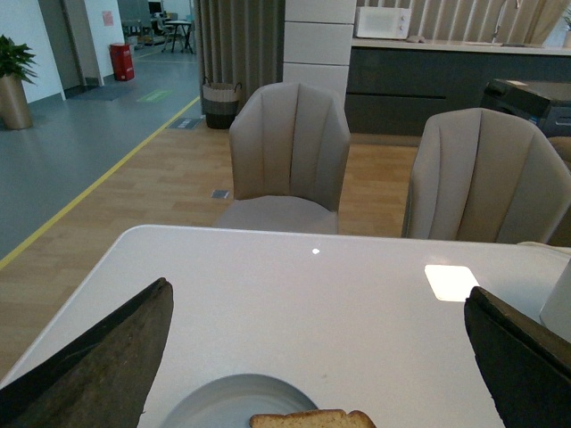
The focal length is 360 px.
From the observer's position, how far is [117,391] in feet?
0.26

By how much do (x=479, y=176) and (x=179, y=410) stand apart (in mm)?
1026

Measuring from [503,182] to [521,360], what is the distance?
1158mm

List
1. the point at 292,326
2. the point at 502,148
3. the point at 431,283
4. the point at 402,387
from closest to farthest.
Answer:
the point at 402,387
the point at 292,326
the point at 431,283
the point at 502,148

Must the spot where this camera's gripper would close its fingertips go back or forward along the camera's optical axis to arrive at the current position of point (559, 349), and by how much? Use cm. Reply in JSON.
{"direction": "back", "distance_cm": 2.9}

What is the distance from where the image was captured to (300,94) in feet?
4.01

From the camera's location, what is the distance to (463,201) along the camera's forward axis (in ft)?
3.60

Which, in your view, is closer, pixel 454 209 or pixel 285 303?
pixel 285 303

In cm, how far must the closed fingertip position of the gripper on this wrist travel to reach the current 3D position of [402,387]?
43.8

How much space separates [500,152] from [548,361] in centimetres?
114.7

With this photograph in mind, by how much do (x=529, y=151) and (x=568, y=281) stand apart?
66.6cm

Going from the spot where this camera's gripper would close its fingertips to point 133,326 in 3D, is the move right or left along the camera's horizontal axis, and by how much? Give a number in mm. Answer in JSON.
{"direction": "left", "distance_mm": 43}

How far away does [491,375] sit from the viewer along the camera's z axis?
0.09m

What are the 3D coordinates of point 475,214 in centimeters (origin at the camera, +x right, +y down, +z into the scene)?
(59.5, -1.3, 111.0)

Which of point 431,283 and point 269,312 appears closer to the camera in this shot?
point 269,312

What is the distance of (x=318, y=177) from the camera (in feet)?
4.38

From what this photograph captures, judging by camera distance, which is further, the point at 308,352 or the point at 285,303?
the point at 285,303

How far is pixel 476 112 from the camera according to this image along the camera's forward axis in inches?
40.46

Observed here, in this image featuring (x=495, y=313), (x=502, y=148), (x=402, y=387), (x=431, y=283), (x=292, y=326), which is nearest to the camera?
(x=495, y=313)

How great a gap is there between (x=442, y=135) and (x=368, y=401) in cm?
83.9

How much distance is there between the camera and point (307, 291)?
2.070 feet

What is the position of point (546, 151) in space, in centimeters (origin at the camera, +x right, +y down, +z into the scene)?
(73.8, -19.1, 99.5)

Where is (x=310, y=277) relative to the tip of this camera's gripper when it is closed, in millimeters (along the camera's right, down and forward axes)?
(39, 89, 562)

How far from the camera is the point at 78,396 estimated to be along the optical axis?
6.6 cm

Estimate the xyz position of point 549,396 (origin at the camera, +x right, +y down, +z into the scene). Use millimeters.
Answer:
(51, 35, 69)

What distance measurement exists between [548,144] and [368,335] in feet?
2.81

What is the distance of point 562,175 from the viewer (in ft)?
3.20
